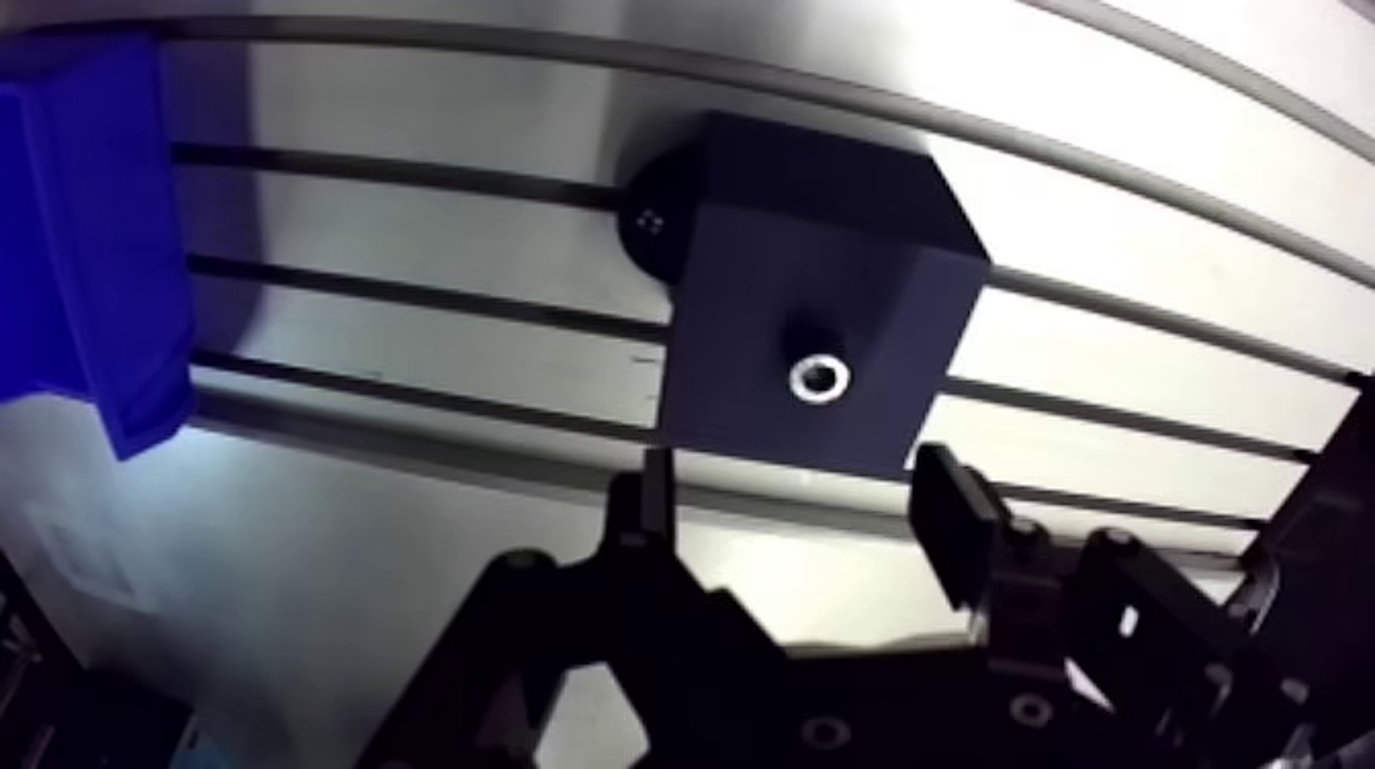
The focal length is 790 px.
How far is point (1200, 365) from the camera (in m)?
0.27
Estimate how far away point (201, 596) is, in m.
0.42
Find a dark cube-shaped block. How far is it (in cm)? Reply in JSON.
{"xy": [837, 260], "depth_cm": 18.4}
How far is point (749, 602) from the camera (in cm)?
36.8
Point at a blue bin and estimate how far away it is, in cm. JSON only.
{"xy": [97, 324], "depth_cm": 22.1}
